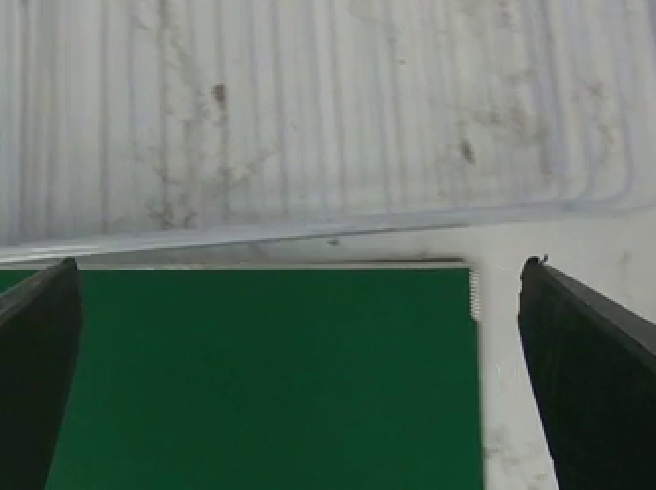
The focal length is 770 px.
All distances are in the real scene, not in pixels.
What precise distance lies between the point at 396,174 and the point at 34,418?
0.279m

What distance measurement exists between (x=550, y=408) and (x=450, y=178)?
0.257 metres

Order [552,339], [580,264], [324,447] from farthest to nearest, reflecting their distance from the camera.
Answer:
[580,264] > [324,447] > [552,339]

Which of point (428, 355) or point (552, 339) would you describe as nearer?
point (552, 339)

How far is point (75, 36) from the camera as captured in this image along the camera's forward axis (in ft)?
1.297

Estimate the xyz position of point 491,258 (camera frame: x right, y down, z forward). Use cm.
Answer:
(7.9, 0.6, 37.9)

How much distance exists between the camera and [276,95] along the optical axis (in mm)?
390

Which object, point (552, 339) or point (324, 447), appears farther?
point (324, 447)

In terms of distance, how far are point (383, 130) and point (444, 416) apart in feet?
0.461

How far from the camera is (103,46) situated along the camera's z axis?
1.295 feet

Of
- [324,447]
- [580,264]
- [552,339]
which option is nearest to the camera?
[552,339]

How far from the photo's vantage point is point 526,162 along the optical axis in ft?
1.263

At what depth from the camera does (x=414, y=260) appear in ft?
1.229

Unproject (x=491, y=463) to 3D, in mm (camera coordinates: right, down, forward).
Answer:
(75, 100, 368)

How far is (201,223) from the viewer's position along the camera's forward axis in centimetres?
38.3

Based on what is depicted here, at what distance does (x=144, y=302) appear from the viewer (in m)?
0.327

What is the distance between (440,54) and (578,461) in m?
0.300

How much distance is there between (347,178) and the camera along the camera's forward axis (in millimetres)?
385

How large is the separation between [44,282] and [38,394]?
0.019 m

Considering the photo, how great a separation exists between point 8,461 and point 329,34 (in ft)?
1.039

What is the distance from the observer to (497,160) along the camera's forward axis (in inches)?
15.17

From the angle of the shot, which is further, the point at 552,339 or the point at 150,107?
the point at 150,107

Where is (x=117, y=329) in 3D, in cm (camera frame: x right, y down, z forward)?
(-8.8, 3.5, 32.3)
